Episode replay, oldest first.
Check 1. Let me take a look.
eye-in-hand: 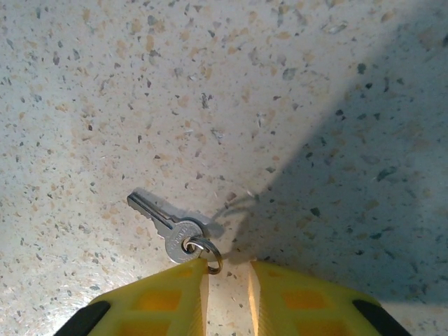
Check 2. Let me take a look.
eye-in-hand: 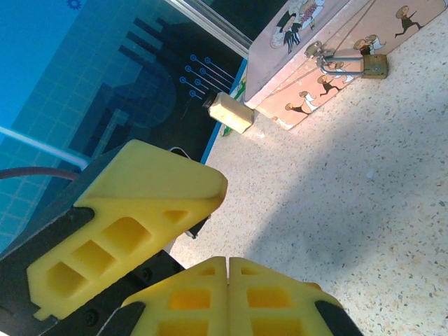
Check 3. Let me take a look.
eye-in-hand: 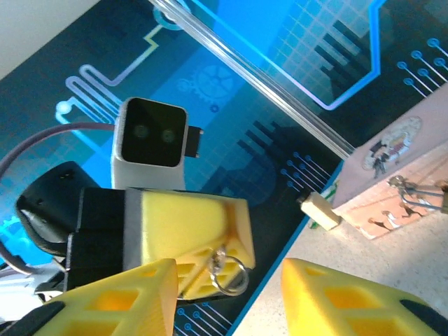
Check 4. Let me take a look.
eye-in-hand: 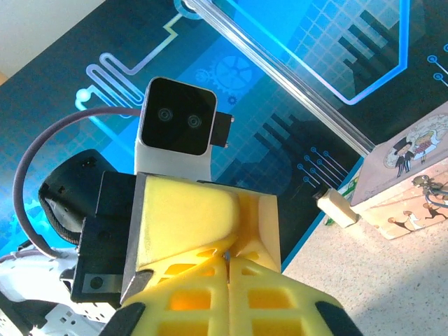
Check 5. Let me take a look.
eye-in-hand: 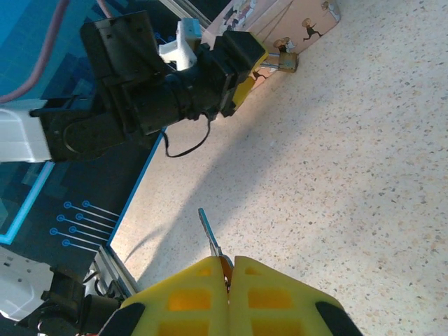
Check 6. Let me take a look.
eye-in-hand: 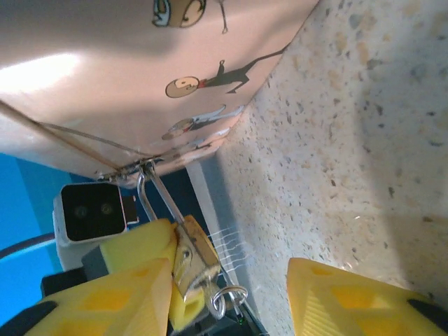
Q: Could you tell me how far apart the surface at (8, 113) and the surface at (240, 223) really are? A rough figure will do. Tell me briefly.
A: About 210mm, straight-line.
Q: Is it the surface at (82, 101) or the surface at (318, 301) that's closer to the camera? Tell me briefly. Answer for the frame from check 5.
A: It's the surface at (318, 301).
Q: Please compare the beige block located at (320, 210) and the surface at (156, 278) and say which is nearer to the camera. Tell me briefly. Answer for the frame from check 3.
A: Should be the surface at (156, 278).
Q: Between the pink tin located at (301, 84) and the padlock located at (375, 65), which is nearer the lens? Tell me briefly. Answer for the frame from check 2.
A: The padlock is the nearer one.
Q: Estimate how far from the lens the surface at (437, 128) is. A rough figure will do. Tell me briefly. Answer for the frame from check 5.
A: Roughly 220mm from the viewpoint.
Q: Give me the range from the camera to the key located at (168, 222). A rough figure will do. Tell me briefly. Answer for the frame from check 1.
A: The key located at (168, 222) sits about 99mm away.
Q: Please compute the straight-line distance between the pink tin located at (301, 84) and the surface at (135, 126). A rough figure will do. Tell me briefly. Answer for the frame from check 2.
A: Roughly 459mm.
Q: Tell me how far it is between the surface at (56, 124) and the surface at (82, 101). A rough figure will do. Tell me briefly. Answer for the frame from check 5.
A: Roughly 45mm in a straight line.
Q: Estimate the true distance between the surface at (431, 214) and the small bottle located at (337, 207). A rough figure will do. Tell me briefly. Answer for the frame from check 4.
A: Around 207mm.
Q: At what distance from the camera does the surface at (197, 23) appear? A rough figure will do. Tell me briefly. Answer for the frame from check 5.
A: 372mm, roughly.
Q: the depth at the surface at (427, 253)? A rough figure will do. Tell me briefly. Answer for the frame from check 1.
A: Approximately 73mm.
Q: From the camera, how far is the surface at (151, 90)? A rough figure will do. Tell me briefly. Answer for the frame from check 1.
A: 89mm.
